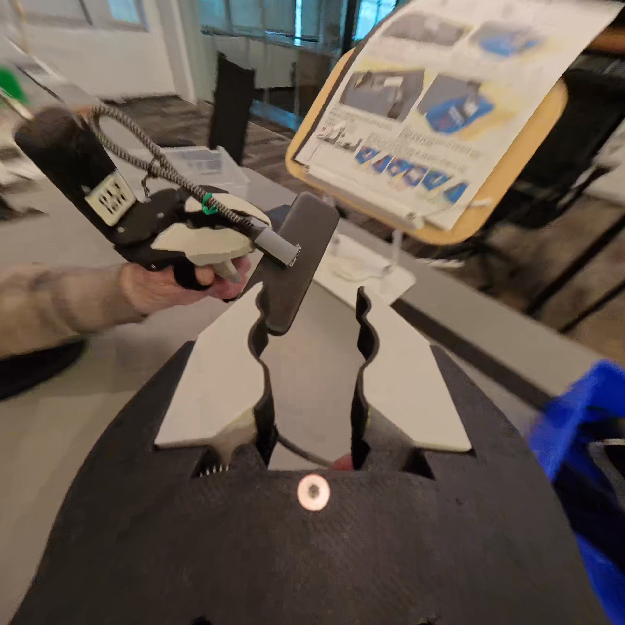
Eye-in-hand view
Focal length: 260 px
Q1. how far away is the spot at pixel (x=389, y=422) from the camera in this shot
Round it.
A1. Maybe 3 inches.

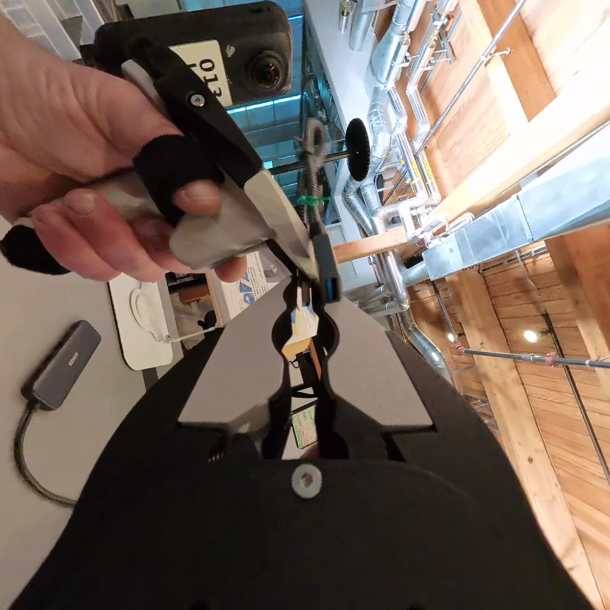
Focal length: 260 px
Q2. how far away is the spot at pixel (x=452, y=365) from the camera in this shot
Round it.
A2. Maybe 164 inches.

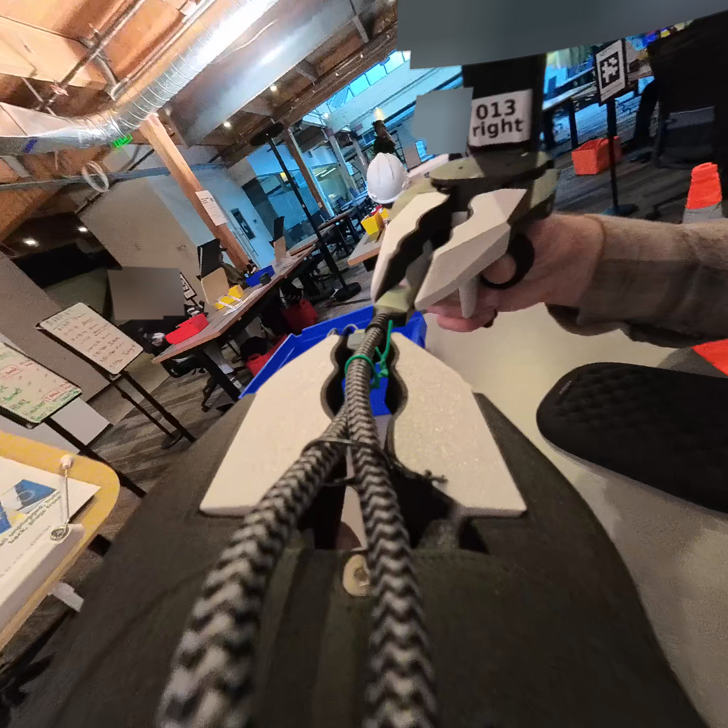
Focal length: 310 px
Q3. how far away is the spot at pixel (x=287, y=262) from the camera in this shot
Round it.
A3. Maybe 144 inches.

